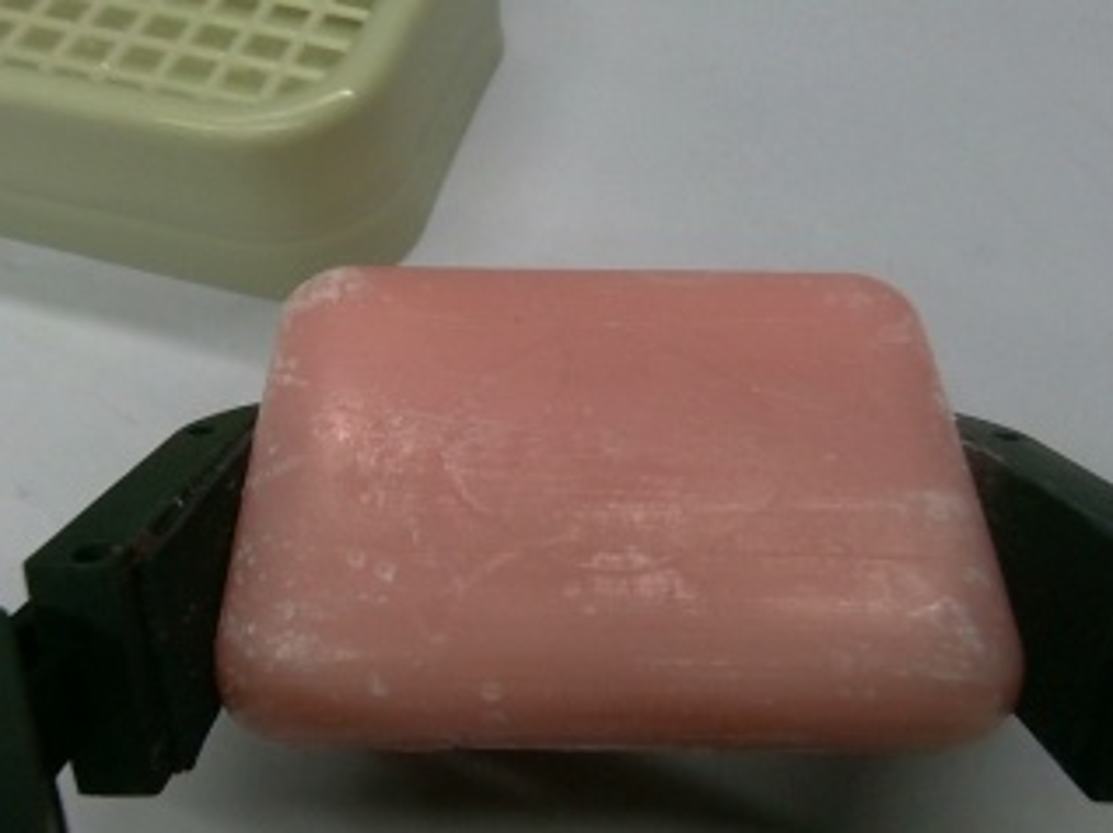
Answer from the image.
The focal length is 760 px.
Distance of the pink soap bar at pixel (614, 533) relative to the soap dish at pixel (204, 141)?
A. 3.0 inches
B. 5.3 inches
A.
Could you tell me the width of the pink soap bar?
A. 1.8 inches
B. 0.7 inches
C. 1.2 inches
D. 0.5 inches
A.
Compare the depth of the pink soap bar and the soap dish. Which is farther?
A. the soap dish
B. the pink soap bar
A.
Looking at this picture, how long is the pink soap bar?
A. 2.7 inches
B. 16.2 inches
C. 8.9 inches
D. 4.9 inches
A.
